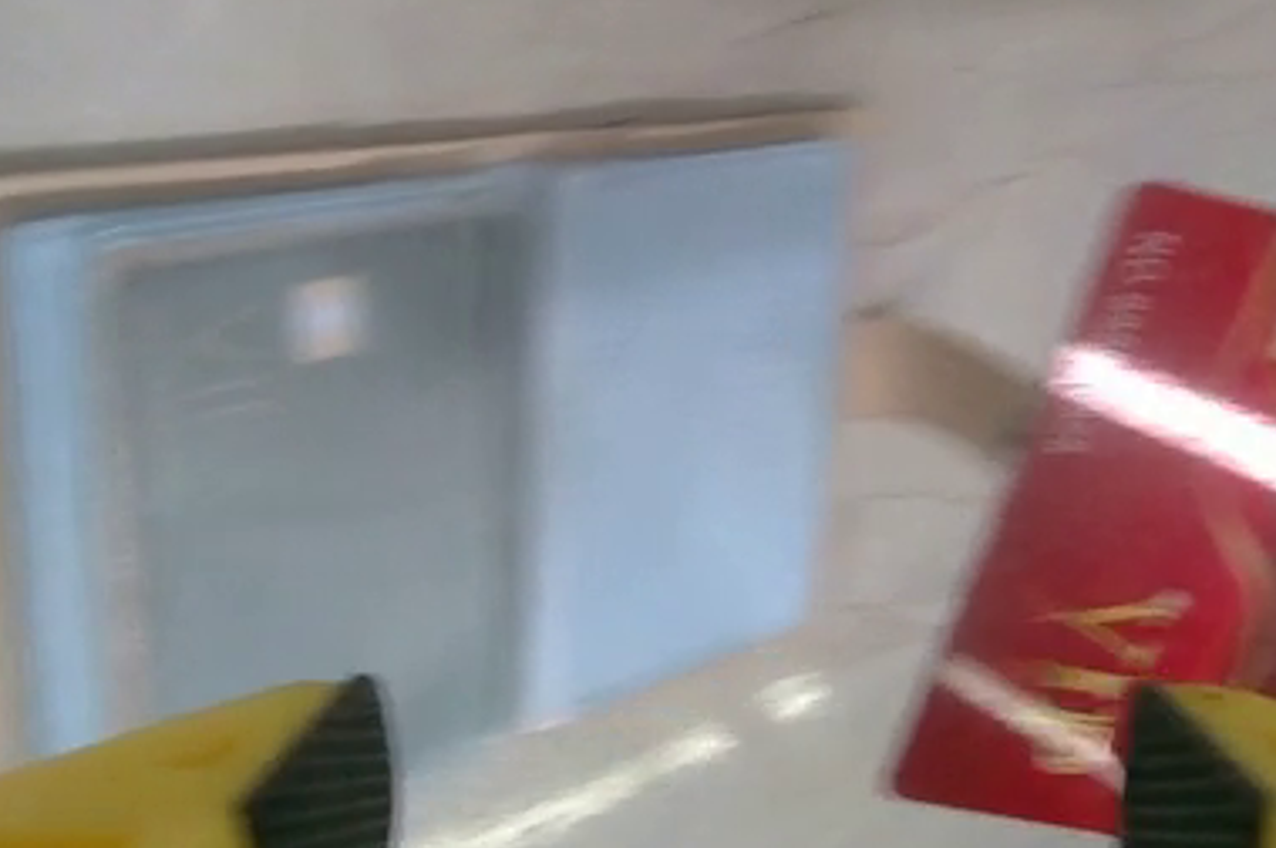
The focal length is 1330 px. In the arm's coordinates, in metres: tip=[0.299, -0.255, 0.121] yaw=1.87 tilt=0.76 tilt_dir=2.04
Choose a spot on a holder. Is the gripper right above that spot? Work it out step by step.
Holder: at (361, 418)
Going straight down, the gripper lands at: (195, 349)
Gap right in the picture ≈ 0.021 m
Gap up in the picture ≈ -0.016 m
Picture right, in the arm's axes = (cos(yaw), sin(yaw)) = (cos(1.87), sin(1.87)) = (-0.295, 0.956)
Picture up, in the arm's axes = (-sin(yaw), cos(yaw)) = (-0.956, -0.295)
Move = gap right · picture right + gap up · picture up = 0.021 · (-0.295, 0.956) + (-0.016) · (-0.956, -0.295) = (0.009, 0.025) m
Target = tip + move = (0.299, -0.255) + (0.009, 0.025) = (0.308, -0.230) m
Distance to move = √(0.009² + 0.025²) = 0.027 m
Lined up (within 0.02 m)? 0.027 ≥ 0.02, so no
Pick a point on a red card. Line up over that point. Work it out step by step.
Red card: at (1220, 503)
Going straight down, the gripper lands at: (195, 349)
Gap right in the picture ≈ 0.077 m
Gap up in the picture ≈ -0.012 m
Picture right, in the arm's axes = (cos(yaw), sin(yaw)) = (cos(1.87), sin(1.87)) = (-0.295, 0.956)
Picture up, in the arm's axes = (-sin(yaw), cos(yaw)) = (-0.956, -0.295)
Move = gap right · picture right + gap up · picture up = 0.077 · (-0.295, 0.956) + (-0.012) · (-0.956, -0.295) = (-0.011, 0.077) m
Target = tip + move = (0.299, -0.255) + (-0.011, 0.077) = (0.288, -0.178) m
Distance to move = √((-0.011)² + 0.077²) = 0.078 m
Lined up already (within 0.02 m)? 0.078 ≥ 0.02, so no
